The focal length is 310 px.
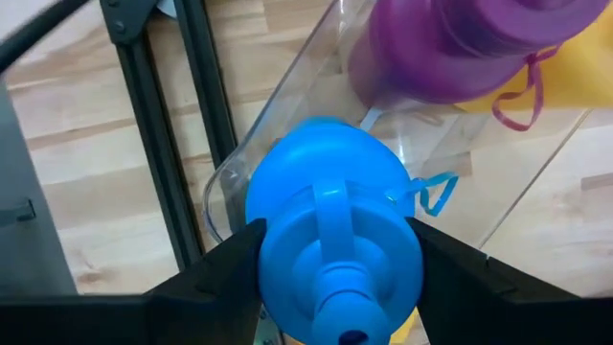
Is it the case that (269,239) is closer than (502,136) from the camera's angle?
Yes

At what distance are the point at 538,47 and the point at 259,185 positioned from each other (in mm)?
99

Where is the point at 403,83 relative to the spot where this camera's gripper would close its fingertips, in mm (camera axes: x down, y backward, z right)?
(-63, -40, 36)

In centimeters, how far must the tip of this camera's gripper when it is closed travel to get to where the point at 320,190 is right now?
3.5

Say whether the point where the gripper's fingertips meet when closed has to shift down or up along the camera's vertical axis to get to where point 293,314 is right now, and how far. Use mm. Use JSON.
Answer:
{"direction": "down", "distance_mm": 19}

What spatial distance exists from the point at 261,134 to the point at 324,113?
0.096 meters

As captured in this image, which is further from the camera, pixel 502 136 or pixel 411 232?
pixel 502 136

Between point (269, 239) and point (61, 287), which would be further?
point (61, 287)

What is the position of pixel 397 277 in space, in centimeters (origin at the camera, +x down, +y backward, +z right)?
(2.8, -8.4, 2.4)

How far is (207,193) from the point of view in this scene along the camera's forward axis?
182 millimetres

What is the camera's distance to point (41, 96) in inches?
10.77

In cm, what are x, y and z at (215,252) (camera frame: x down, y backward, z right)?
(1.9, -7.7, -2.3)

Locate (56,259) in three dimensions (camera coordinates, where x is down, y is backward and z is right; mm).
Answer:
(347, -1266, -1041)

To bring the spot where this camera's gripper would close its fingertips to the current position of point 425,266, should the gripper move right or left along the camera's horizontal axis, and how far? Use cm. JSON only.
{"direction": "right", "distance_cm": 2.2}

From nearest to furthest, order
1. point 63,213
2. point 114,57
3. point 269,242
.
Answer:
point 269,242, point 114,57, point 63,213

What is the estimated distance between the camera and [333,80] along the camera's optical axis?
0.269 metres

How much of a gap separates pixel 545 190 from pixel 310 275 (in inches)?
11.74

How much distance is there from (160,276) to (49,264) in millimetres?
1370

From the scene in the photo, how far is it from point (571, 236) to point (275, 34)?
0.329 metres

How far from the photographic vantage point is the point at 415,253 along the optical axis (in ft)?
0.276

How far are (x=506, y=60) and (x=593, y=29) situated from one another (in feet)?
0.116

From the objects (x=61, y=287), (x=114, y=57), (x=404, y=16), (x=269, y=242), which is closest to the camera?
(x=269, y=242)

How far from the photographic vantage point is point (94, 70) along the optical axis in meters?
0.269

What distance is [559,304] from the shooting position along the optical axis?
0.046 m

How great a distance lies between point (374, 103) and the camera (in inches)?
9.79

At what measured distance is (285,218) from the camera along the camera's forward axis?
0.270 ft

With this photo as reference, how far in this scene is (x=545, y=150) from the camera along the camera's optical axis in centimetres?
27.7
